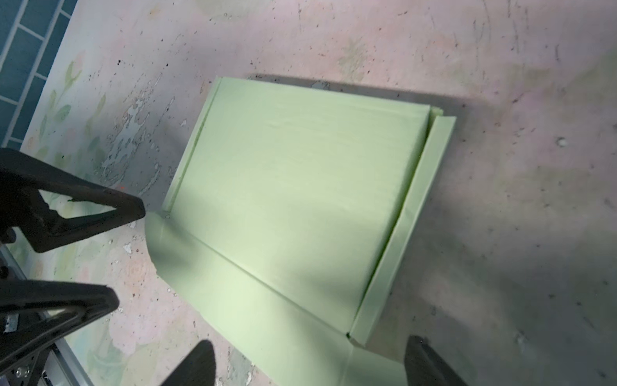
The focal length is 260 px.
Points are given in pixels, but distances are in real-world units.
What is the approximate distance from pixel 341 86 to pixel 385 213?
0.111 meters

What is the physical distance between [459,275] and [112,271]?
1.039ft

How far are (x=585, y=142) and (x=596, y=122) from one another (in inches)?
0.40

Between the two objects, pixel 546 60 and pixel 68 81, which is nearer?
pixel 546 60

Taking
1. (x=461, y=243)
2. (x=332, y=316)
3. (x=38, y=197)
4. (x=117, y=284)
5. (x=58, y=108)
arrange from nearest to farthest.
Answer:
1. (x=332, y=316)
2. (x=461, y=243)
3. (x=38, y=197)
4. (x=117, y=284)
5. (x=58, y=108)

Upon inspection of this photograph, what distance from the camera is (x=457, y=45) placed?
0.534 ft

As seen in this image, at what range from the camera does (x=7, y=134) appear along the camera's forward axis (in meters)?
0.507

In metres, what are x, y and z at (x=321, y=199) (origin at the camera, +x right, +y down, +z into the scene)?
(0.007, 0.004, 0.132)

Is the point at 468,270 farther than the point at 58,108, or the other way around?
the point at 58,108

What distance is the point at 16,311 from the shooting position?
108mm

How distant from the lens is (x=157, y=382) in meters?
0.213

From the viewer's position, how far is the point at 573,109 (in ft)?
0.430

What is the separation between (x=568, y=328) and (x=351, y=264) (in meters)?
0.098

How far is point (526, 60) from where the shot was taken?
0.145 meters

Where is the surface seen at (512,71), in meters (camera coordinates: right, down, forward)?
(0.111, -0.062, 0.147)

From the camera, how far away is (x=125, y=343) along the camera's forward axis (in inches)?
9.51

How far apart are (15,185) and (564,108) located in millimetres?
298

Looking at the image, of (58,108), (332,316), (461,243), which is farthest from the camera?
(58,108)

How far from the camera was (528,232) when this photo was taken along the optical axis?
0.420ft

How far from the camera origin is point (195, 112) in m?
0.264

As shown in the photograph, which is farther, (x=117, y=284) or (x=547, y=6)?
(x=117, y=284)

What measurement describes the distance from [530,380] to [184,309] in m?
0.226

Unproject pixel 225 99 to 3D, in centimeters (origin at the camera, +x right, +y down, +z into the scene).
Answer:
(-5.7, -5.9, 18.3)
